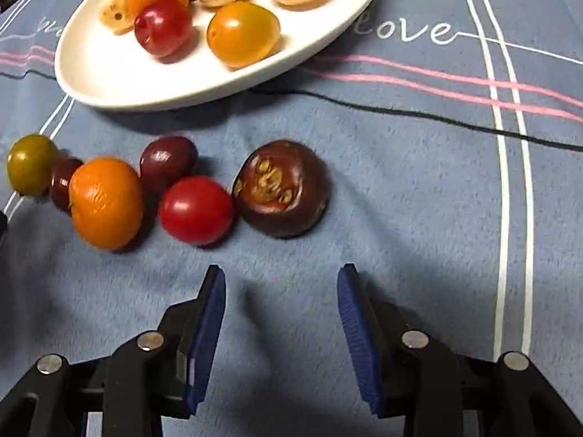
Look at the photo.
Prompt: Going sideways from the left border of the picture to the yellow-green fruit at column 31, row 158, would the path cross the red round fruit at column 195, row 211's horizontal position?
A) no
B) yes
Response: A

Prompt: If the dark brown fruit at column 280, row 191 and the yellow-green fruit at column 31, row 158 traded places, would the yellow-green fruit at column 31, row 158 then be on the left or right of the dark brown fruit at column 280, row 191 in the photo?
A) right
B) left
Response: A

